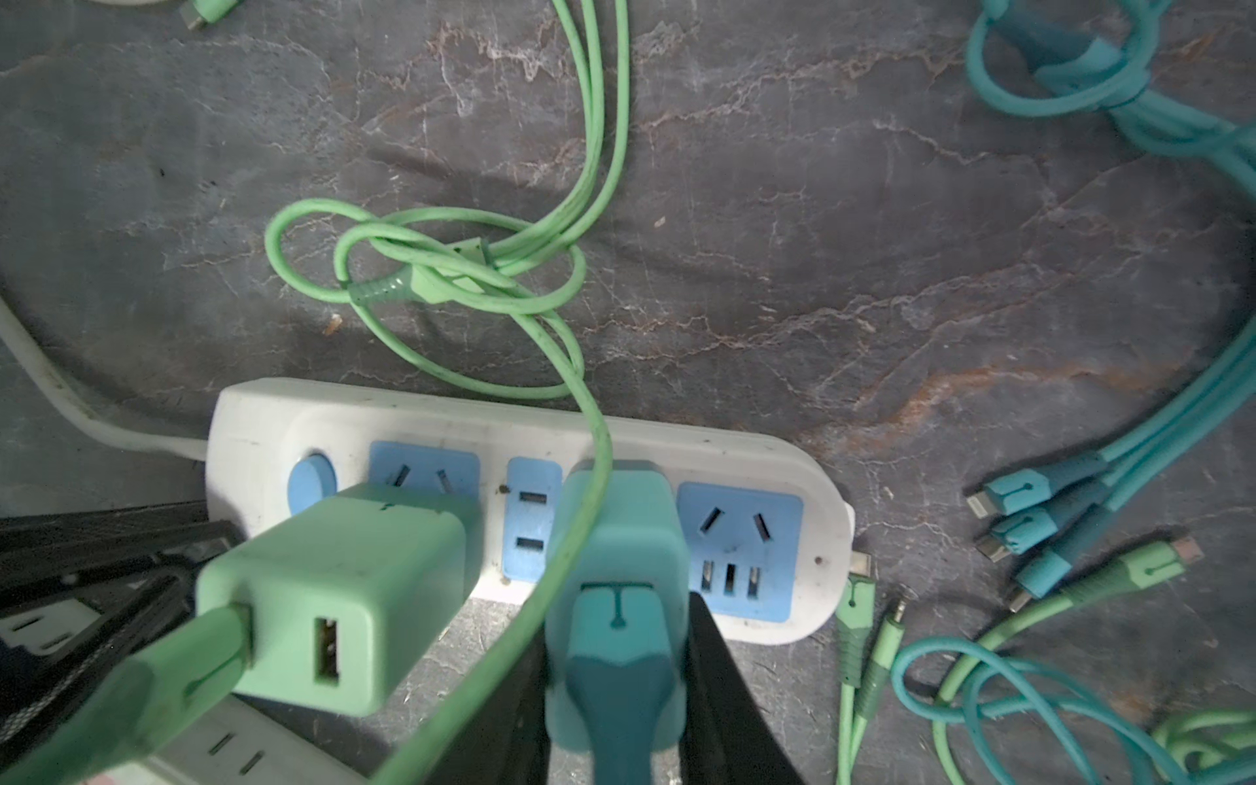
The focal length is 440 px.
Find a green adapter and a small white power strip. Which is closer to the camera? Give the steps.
Green adapter: pixel (350, 584), depth: about 8.2 cm
Small white power strip: pixel (281, 420), depth: about 13.0 cm
Compare the depths: 8.2 < 13.0
Answer: green adapter
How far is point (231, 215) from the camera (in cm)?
15.8
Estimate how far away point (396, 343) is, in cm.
14.1
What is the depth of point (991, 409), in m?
0.138
